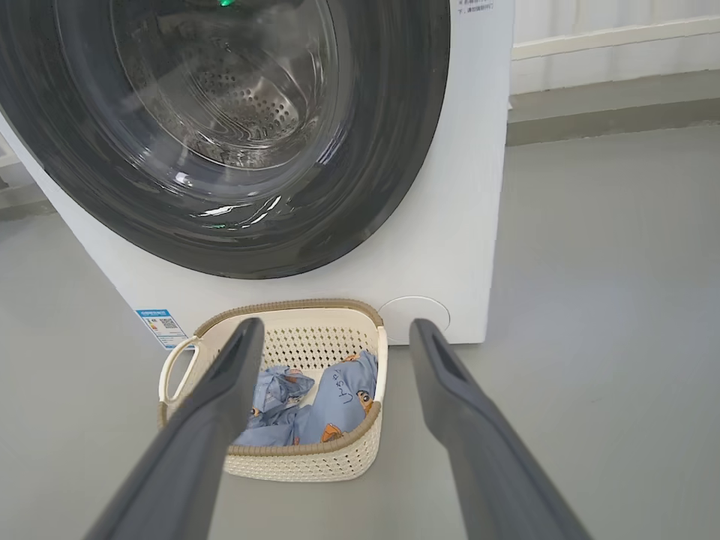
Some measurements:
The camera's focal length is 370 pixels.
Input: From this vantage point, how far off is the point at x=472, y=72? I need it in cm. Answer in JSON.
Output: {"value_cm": 33.6}
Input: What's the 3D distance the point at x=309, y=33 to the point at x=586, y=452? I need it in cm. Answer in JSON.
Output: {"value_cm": 54.7}
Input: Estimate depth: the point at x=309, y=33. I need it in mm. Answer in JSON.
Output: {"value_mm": 348}
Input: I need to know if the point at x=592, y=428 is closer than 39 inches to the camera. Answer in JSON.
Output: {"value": true}
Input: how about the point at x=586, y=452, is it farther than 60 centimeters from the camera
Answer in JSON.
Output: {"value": false}
